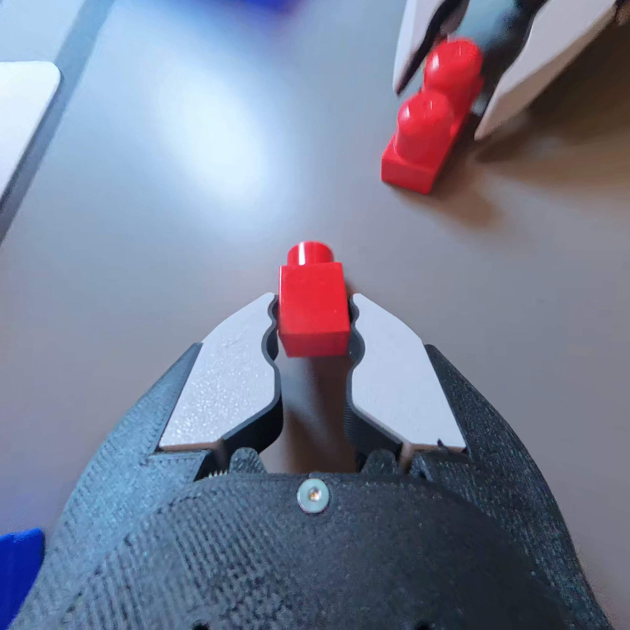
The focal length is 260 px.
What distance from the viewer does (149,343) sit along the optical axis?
6.99 inches

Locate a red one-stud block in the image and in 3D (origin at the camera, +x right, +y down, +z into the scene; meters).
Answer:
[312, 306], at (-0.001, -0.004, 0.119)

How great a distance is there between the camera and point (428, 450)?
0.203 feet

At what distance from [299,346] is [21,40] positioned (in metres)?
0.477

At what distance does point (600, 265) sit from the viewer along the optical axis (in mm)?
133

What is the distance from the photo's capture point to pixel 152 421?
67 millimetres

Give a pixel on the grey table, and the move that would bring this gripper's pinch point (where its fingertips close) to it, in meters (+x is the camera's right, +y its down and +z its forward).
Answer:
(170, 170), offset (-0.113, -0.104, 0.063)

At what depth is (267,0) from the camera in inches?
8.83

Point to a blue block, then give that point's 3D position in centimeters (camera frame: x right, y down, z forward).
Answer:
[20, 572], at (-15.6, 13.7, 14.0)

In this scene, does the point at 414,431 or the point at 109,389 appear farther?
the point at 109,389

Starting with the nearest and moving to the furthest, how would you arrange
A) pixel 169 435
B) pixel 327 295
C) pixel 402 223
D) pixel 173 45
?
pixel 169 435, pixel 327 295, pixel 402 223, pixel 173 45

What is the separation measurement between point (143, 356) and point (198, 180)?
0.134 m

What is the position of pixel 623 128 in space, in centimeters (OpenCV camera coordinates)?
(16.9, -10.2, 14.5)

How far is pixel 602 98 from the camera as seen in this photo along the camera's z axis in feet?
0.493

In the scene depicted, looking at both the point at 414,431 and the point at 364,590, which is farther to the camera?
the point at 414,431

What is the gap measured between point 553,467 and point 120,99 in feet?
1.319

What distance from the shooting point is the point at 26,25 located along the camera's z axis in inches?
11.64

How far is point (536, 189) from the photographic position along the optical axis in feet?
0.484

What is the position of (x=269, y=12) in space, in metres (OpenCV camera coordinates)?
(-0.038, -0.252, 0.221)

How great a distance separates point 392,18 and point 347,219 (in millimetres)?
162
